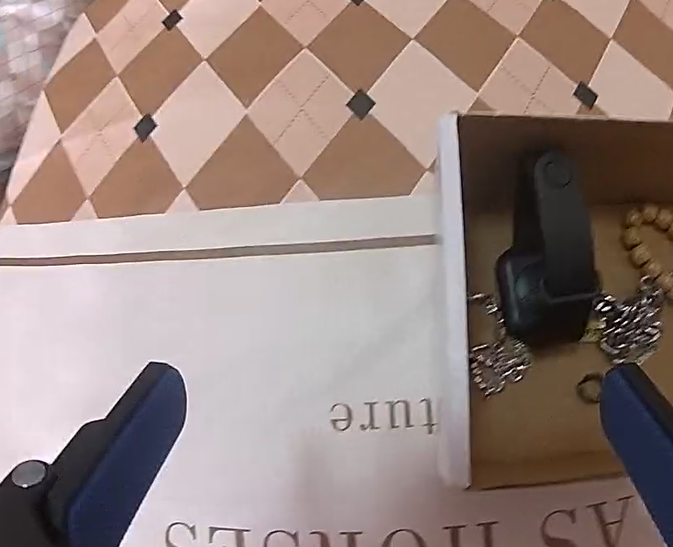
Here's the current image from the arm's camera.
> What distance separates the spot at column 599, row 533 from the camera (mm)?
~175 millimeters.
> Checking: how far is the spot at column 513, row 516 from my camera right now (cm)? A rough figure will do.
~18 centimeters.
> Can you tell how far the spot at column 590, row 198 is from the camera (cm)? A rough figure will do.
~21 centimeters.
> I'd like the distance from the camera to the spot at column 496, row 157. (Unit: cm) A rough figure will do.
~18 centimeters.
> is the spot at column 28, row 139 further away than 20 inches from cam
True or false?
False.
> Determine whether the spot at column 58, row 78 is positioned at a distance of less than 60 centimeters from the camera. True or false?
True.
